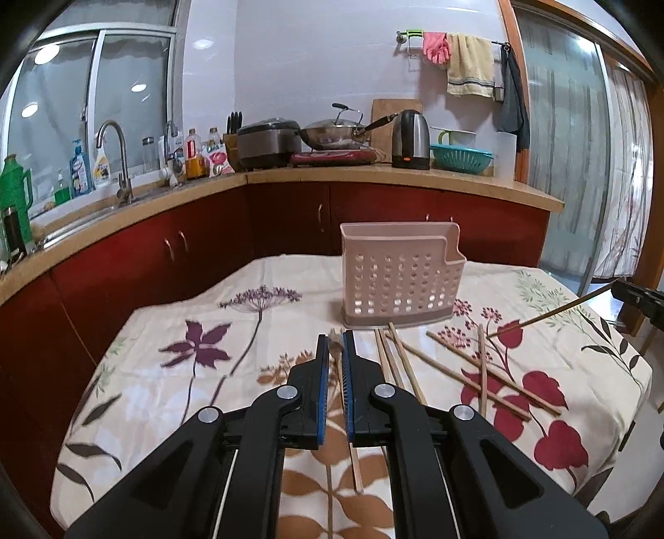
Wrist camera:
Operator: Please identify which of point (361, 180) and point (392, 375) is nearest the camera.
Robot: point (392, 375)
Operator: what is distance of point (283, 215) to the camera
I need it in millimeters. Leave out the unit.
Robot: 927
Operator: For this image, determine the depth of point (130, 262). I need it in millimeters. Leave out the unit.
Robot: 521
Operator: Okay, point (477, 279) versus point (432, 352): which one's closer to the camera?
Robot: point (432, 352)
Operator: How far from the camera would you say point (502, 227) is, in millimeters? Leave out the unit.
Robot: 643
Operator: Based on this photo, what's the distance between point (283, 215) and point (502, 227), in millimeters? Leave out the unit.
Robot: 766
